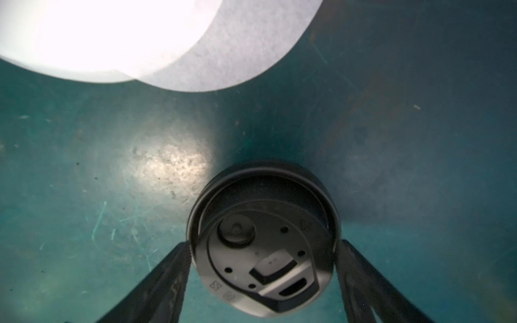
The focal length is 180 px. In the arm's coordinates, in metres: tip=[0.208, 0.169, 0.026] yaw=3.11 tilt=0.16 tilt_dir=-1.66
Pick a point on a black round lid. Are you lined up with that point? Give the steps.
Black round lid: at (264, 240)
Where the gripper would land: (259, 258)
Gap right in the image ~ 0.003 m
Gap up in the image ~ 0.013 m
Image right, in the arm's axes = (cos(yaw), sin(yaw)) = (cos(3.11), sin(3.11)) = (-1.000, 0.032)
Image up, in the arm's axes = (-sin(yaw), cos(yaw)) = (-0.032, -1.000)
Move = gap right * image right + gap up * image up = 0.003 * (-1.000, 0.032) + 0.013 * (-0.032, -1.000) = (-0.003, -0.013) m
Target = tip + move = (0.208, 0.169) + (-0.003, -0.013) = (0.205, 0.156) m
Length of the move = sqrt((-0.003)**2 + (-0.013)**2) = 0.013 m
Lined up (within 0.02 m)? 0.013 < 0.02, so yes
